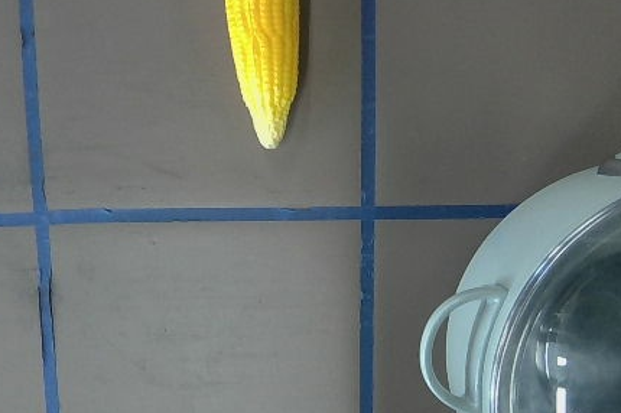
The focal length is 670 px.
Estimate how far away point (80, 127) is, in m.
0.482
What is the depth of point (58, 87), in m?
0.478
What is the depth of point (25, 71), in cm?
47.8
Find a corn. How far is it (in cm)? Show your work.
Position in the image: (262, 23)
Endpoints: (229, 36), (299, 34)
Span in the image = sqrt((299 - 229)**2 + (36 - 34)**2) = 70 px
Physical span ~ 4.7 cm
Depth = focal length * physical span / span in the image = 670 * 4.7 / 70 = 45.0 cm
